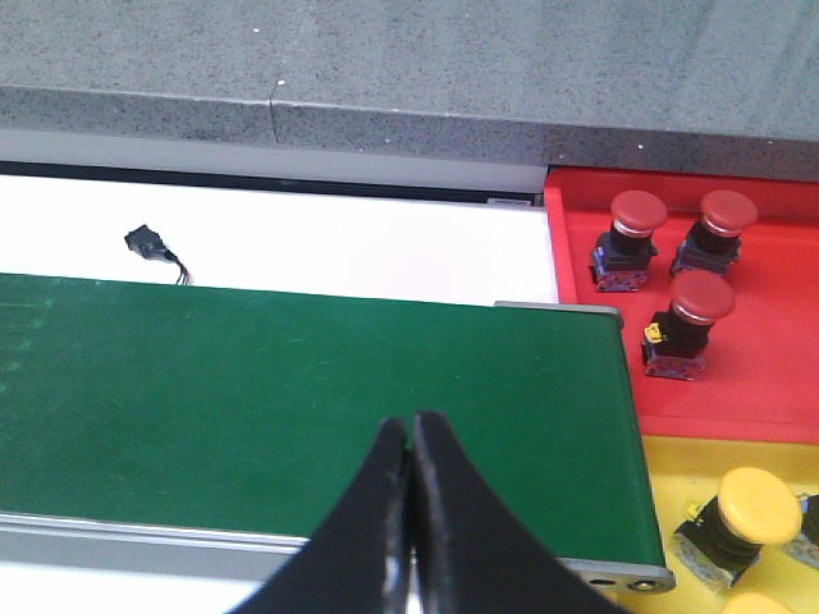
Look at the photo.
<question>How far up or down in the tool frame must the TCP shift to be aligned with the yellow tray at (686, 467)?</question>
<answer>Down 16.5 centimeters.</answer>
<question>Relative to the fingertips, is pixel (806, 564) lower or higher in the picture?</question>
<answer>Lower.</answer>
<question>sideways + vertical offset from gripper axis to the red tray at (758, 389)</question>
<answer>Right 23.6 centimeters, down 14.4 centimeters.</answer>
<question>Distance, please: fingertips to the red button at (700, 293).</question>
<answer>Approximately 32.9 centimeters.</answer>
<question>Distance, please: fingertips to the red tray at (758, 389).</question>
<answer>Approximately 39.9 centimeters.</answer>
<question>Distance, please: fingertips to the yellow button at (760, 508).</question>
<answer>Approximately 25.9 centimeters.</answer>
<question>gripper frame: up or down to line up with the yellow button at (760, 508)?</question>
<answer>Down.</answer>
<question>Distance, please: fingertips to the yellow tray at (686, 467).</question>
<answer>Approximately 32.7 centimeters.</answer>
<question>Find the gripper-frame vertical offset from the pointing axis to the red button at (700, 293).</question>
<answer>Down 6.7 centimeters.</answer>
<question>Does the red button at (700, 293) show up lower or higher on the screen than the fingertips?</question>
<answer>Higher.</answer>
